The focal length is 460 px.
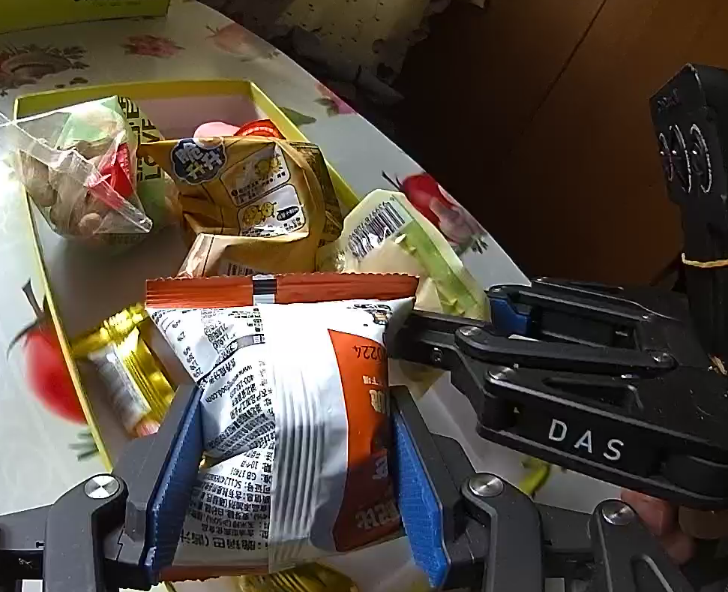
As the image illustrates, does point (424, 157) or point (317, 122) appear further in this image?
point (424, 157)

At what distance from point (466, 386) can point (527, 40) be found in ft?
2.947

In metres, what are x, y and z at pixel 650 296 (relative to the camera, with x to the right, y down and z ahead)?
(0.119, 0.001, 0.163)

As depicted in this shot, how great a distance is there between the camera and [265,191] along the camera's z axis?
180mm

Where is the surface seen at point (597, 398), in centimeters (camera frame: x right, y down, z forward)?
(6.2, 2.6, 10.7)

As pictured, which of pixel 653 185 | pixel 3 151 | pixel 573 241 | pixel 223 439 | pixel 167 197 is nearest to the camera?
pixel 223 439

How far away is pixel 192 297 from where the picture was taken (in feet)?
0.445

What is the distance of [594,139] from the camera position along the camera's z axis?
78.0 centimetres

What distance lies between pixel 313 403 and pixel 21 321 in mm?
139

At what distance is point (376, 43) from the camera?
843 mm

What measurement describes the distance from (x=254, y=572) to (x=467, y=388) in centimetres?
7.6

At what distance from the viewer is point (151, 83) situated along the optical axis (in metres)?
0.225

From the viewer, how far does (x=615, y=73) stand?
70.3cm

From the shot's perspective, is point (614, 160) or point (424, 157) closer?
point (614, 160)

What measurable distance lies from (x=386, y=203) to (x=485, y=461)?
130 mm

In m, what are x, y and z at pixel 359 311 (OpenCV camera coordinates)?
(-0.001, 0.004, 0.126)

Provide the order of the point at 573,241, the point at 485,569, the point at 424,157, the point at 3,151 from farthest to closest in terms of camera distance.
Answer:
the point at 424,157 → the point at 573,241 → the point at 3,151 → the point at 485,569

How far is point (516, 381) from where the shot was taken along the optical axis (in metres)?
0.112

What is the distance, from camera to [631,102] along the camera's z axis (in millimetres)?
705

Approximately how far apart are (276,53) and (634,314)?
0.371m

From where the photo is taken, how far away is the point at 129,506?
6.9cm

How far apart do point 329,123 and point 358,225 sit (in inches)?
7.79

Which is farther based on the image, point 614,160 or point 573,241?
point 573,241
